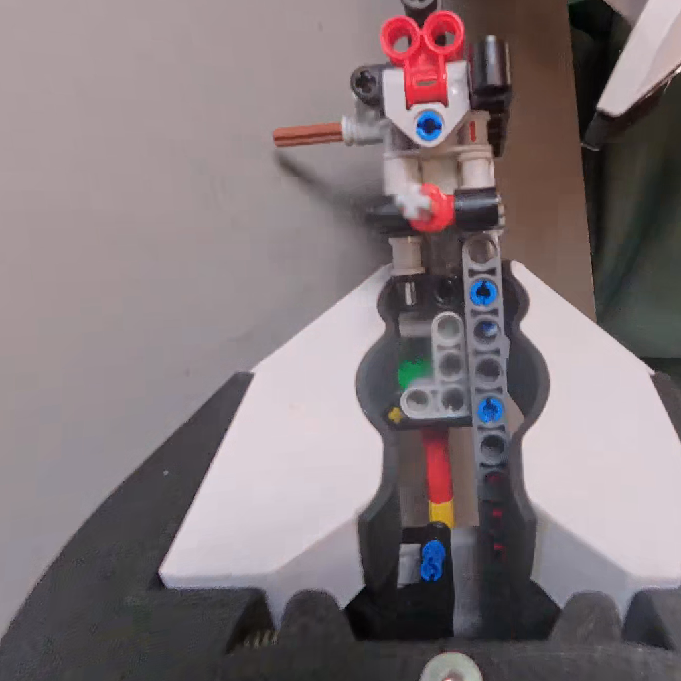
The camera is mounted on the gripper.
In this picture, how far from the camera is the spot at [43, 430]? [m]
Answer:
0.115 meters or so.
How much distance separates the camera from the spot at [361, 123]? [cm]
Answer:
That's 11.6 centimeters.
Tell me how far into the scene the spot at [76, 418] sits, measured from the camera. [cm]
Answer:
11.9 centimeters from the camera.
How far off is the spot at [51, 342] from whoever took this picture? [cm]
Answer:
Estimated at 11.5 centimeters.
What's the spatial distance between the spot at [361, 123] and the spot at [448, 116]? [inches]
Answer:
The distance is about 1.0 inches.
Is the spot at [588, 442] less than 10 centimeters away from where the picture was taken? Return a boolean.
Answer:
true
